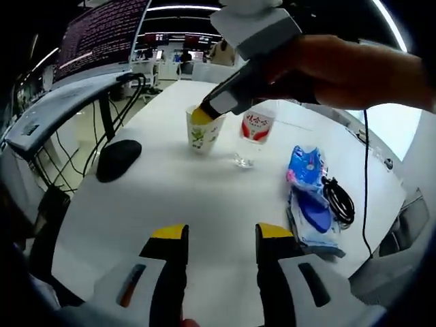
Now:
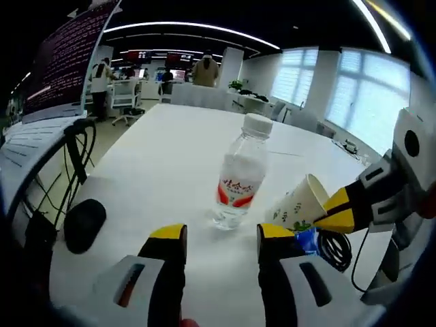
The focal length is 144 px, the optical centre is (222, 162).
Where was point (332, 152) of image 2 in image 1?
[343, 136]
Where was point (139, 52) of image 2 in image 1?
[156, 35]
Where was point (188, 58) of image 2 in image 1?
[206, 40]
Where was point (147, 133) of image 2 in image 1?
[174, 100]
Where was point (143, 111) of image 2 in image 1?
[161, 90]
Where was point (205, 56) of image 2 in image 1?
[222, 39]
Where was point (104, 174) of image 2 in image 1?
[135, 126]
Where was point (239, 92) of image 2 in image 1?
hidden
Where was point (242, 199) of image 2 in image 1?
[260, 133]
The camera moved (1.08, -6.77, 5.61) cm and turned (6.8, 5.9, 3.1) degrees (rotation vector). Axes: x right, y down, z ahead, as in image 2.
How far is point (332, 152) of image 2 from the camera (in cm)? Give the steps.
Match in image 1: (343, 136)
Lens distortion: too large to triangulate
Depth by eye ≈ 81.5 cm
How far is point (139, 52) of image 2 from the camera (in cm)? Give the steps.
Match in image 1: (156, 35)
Lens distortion: too large to triangulate
Depth by eye ≈ 215.8 cm
